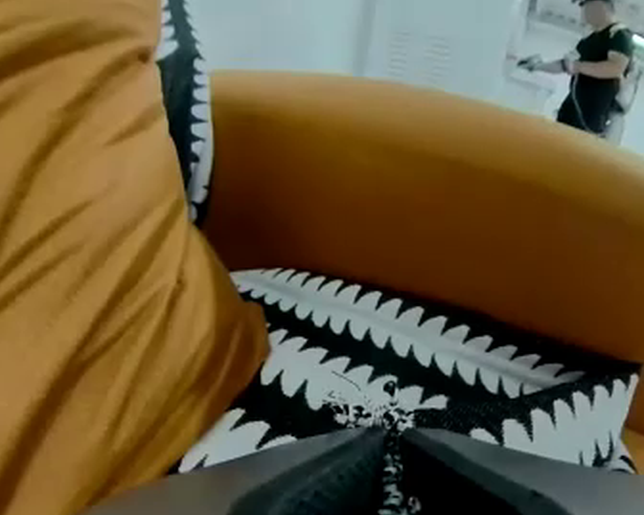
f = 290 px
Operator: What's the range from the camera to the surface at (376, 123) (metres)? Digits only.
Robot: 0.186
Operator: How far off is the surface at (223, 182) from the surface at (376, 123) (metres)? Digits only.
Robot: 0.163
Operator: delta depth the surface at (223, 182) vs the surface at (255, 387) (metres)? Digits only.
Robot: 0.113
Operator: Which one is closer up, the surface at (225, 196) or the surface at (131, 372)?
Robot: surface at (131, 372)
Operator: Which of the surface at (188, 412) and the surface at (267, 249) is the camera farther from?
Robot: surface at (267, 249)
